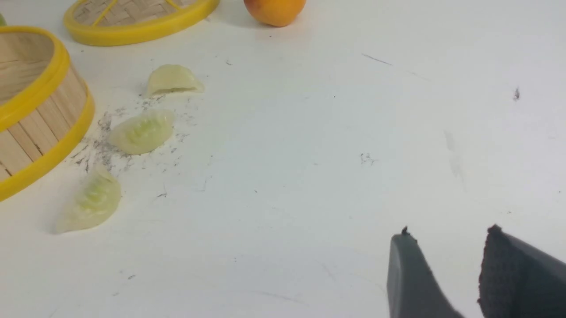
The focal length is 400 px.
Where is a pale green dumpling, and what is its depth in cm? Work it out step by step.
Pixel: (144, 131)
Endpoints: (115, 146), (173, 119)
Size in the image = √((173 - 115)² + (146 - 119)²) = 64 px
Physical size ≈ 5.6 cm
Distance = focal length · physical size / size in the image = 400 · 5.6 / 64 = 35.0 cm
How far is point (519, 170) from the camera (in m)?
0.292
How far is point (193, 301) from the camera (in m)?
0.246
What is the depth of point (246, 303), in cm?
24.1
